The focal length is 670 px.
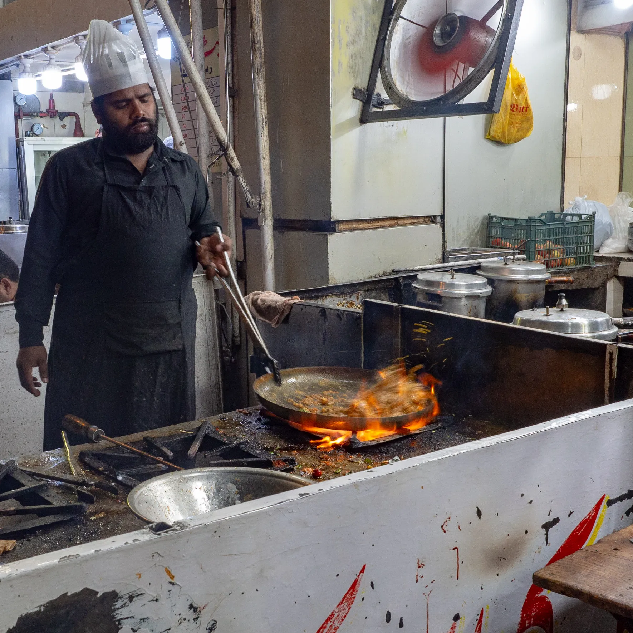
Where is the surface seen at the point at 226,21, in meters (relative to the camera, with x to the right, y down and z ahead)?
(-0.54, -1.77, 4.02)

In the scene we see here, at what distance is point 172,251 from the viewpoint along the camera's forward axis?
8.09ft

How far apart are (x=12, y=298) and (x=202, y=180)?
1900 mm

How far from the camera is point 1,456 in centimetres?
332

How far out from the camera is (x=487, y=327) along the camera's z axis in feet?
7.24

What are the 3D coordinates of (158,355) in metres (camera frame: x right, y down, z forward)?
(-0.58, 0.14, 2.45)

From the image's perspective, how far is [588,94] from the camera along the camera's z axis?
5109 millimetres

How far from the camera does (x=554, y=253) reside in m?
4.00

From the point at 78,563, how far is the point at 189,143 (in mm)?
3912

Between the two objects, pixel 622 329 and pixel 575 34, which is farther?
pixel 575 34

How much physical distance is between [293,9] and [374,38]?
483mm

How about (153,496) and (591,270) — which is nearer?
(153,496)

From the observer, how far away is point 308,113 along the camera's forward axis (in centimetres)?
374

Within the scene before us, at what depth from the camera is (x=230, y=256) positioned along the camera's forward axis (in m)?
3.41

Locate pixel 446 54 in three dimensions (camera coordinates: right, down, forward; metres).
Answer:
(0.64, -1.29, 3.30)

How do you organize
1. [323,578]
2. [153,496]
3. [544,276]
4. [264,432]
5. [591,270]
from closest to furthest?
[323,578] < [153,496] < [264,432] < [544,276] < [591,270]

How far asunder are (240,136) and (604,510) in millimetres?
3233

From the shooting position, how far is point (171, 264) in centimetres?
247

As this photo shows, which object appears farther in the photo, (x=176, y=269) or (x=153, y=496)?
(x=176, y=269)

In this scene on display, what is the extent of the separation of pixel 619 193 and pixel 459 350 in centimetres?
338

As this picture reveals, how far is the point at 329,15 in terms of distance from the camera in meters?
3.52

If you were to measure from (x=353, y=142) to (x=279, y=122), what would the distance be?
51 cm

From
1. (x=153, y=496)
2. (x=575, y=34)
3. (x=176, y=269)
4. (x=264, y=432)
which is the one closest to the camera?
(x=153, y=496)
